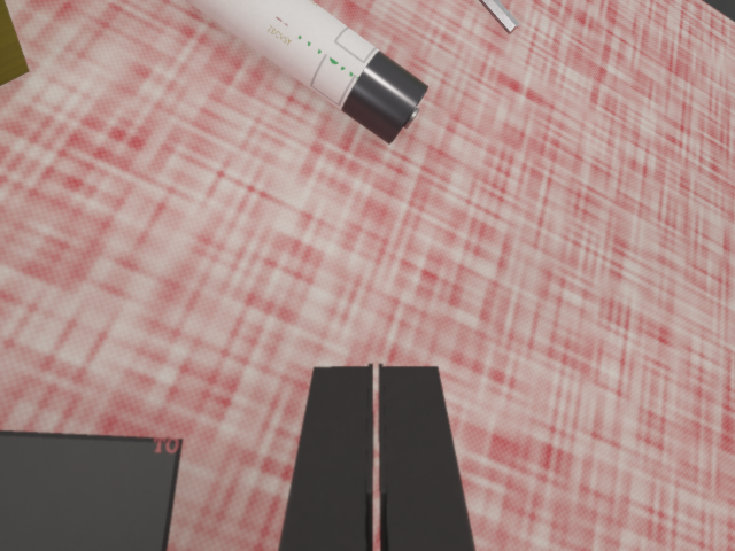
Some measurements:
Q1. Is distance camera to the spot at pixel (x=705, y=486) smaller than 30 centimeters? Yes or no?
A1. Yes.

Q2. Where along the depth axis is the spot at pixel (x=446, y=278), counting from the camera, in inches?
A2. Roughly 5.6 inches from the viewpoint.

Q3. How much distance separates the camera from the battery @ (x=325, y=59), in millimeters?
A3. Roughly 132 millimeters.

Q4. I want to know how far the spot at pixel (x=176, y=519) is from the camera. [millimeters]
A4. Depth: 103 millimeters.

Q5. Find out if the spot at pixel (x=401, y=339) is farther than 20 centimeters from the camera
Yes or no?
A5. No.

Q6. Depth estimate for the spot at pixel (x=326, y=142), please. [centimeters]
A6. Looks like 14.2 centimeters.

